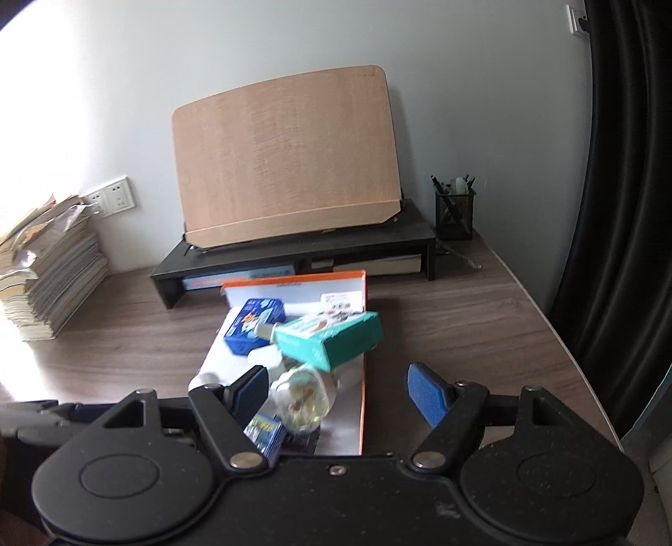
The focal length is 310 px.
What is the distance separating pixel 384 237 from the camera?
0.467 meters

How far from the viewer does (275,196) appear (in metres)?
0.498

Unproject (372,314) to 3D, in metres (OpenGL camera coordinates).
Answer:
(0.033, -0.019, -0.297)

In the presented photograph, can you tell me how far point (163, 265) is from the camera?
0.515 metres

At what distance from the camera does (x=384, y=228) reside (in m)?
0.491

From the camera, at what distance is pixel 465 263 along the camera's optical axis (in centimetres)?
51.7

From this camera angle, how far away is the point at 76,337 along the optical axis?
0.497m

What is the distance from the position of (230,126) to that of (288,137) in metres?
0.107

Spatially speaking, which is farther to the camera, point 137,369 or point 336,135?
point 336,135

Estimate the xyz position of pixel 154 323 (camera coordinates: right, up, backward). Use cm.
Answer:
(-33.2, -5.2, -50.0)

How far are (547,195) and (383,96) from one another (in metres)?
0.468

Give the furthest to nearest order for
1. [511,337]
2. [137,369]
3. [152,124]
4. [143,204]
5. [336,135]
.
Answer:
[143,204], [152,124], [336,135], [137,369], [511,337]

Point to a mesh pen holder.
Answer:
(455,214)

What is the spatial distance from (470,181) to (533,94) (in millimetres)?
278

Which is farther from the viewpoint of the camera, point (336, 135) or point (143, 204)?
point (143, 204)

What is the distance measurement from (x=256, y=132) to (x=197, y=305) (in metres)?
0.319

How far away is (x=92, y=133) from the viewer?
522mm

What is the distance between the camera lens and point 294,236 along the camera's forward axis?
1.688 feet
